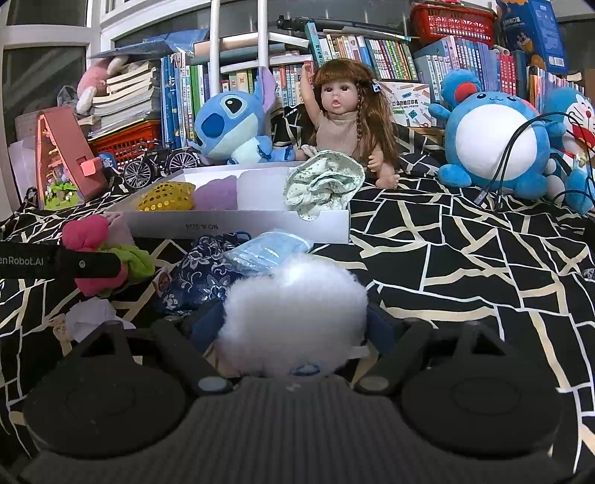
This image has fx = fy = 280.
Out of the small model bicycle at pixel (158, 162) and the long-haired doll at pixel (346, 105), closest to the camera is the long-haired doll.
The real-world width of the pale green floral cloth at pixel (323, 184) is close to 62 millimeters.
The distance between the lens and the pale green floral cloth at pixel (323, 184) is 269 millimeters.
The z-distance from the camera to the blue plush toy at pixel (230, 121) is 435 millimeters.
